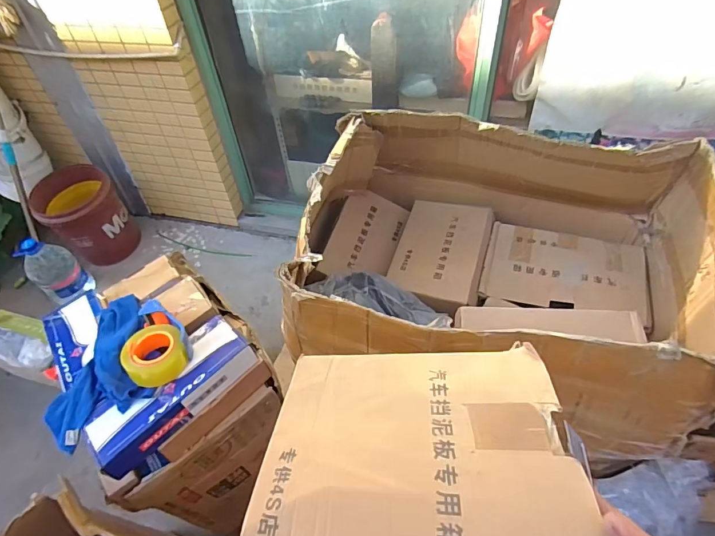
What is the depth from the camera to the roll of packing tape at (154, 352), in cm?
77.3
